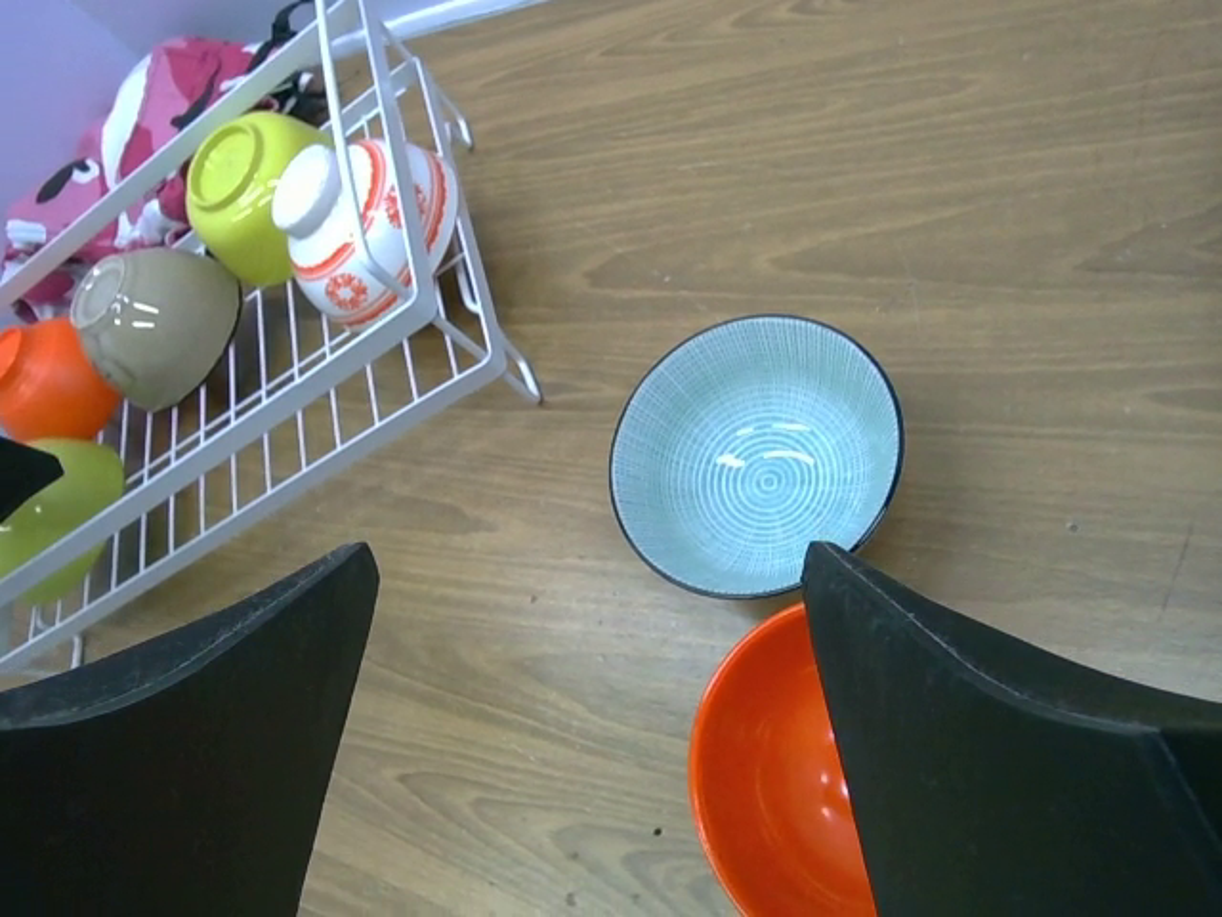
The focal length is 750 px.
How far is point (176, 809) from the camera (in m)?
0.083
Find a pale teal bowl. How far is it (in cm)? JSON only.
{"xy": [758, 459], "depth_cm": 32.2}
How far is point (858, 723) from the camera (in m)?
0.116
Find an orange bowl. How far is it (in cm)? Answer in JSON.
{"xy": [774, 784], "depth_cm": 26.1}
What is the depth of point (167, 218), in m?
0.575
